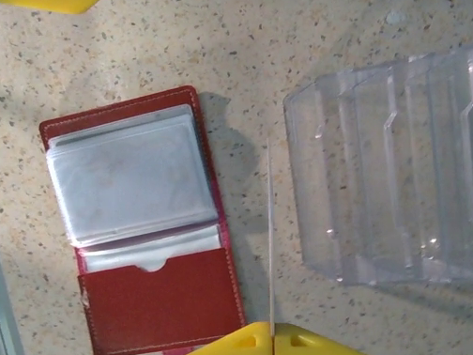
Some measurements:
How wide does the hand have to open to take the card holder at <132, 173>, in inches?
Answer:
3.9
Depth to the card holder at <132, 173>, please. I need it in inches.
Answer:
8.7
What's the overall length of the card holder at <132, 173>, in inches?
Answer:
6.2
